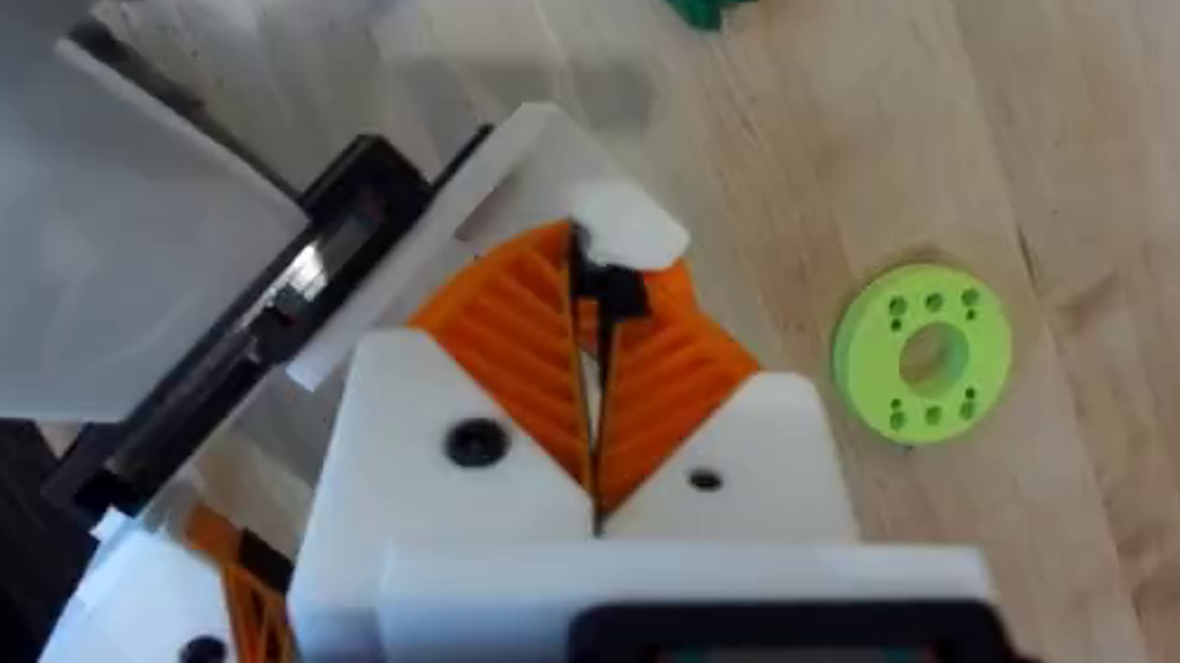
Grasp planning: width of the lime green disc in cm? 8.7
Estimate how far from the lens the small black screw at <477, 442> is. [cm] 13.9
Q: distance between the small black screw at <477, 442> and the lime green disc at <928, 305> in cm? 33.8
